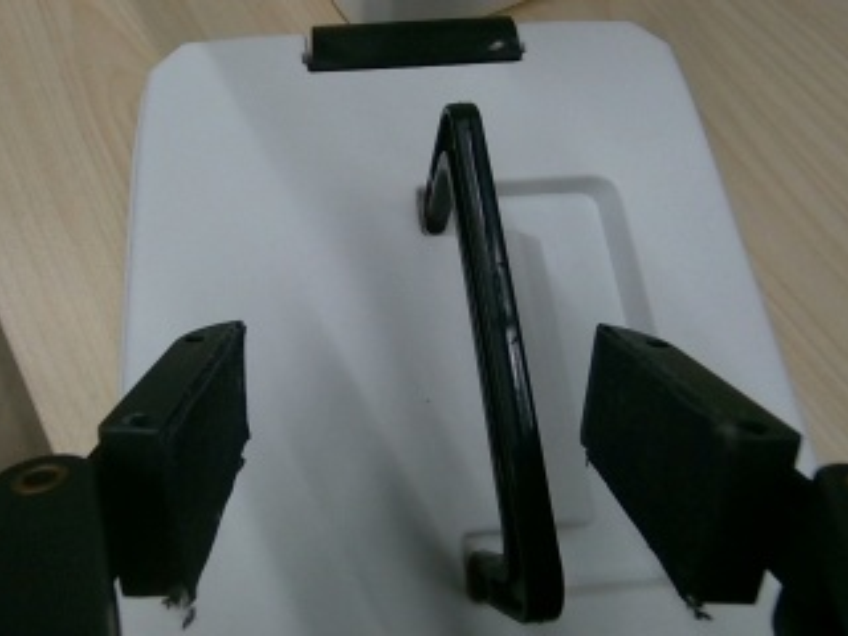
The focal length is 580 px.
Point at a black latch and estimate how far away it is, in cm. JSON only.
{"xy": [414, 43], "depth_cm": 18.4}
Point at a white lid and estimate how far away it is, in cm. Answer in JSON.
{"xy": [303, 266], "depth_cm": 16.0}
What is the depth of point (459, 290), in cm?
16.0
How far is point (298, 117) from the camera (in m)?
0.175
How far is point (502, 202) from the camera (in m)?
0.173
